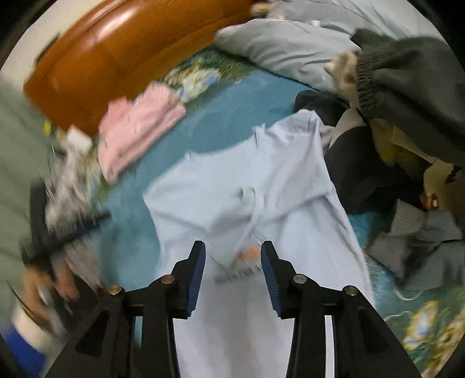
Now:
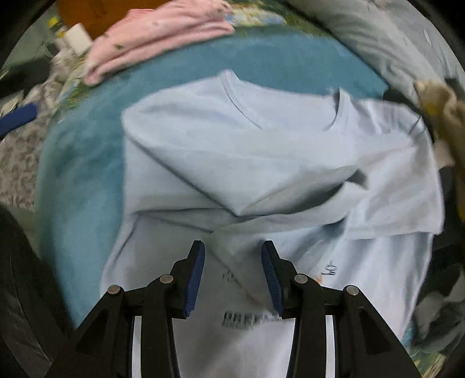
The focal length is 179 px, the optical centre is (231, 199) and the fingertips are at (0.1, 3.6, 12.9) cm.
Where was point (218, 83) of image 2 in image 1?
[186, 164]
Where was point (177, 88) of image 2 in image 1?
[166, 174]
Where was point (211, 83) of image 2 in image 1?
[182, 166]
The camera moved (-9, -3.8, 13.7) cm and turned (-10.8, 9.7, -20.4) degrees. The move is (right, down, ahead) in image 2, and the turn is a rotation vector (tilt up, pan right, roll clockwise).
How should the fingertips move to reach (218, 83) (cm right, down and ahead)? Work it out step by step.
In image 1: (186, 164)
Lens distortion: significant, but it mostly cancels in the depth
Corrected for the turn = (186, 164) rotated by (10.8, -9.7, 20.4) degrees = (172, 103)
Disparity in x = 172 - 218 = -46 px
Pixels from centre = 172 - 231 = -59 px
Depth = (focal length * move right - pixels from centre * move ahead) / disparity = (179 * (-9) - (-59) * 13.7) / (-46) = (-1611 - (-808.3)) / (-46) = -802.7 / (-46) = 17.4 cm
Right of the camera: about -1.4 cm
Down from the camera: about -13.4 cm
Offset = (right, down, depth) - fingertips = (-1.4, -13.4, 17.4) - (0.1, 3.6, 12.9) = (-1.5, -17.0, 4.5) cm
Between the fingers? no
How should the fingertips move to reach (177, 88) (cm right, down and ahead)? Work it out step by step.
In image 1: (166, 174)
Lens distortion: too large to triangulate
Depth: about 18.4 cm
Right of the camera: about -6.7 cm
Down from the camera: about -13.9 cm
Offset = (right, down, depth) - fingertips = (-6.7, -13.9, 18.4) - (0.1, 3.6, 12.9) = (-6.8, -17.5, 5.5) cm
Between the fingers? no
